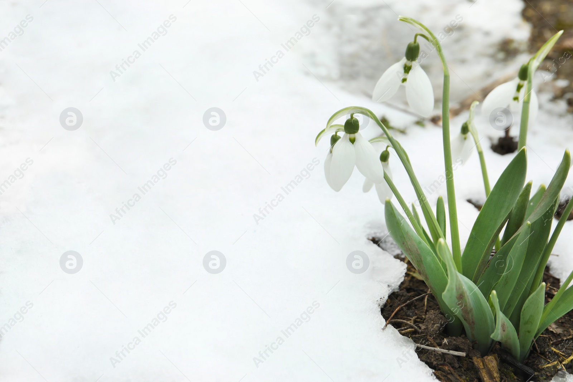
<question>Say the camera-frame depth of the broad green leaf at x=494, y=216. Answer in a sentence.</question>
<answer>It's about 246 mm away.</answer>
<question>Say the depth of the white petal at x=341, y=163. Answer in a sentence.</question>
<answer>It's about 221 mm away.</answer>
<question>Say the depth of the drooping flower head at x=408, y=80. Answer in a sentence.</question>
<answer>It's about 222 mm away.</answer>
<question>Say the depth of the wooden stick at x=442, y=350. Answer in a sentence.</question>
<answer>It's about 257 mm away.</answer>
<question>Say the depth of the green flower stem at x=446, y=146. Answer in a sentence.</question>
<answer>It's about 236 mm away.</answer>
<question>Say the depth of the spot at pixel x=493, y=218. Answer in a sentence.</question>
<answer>It's about 247 mm away.</answer>
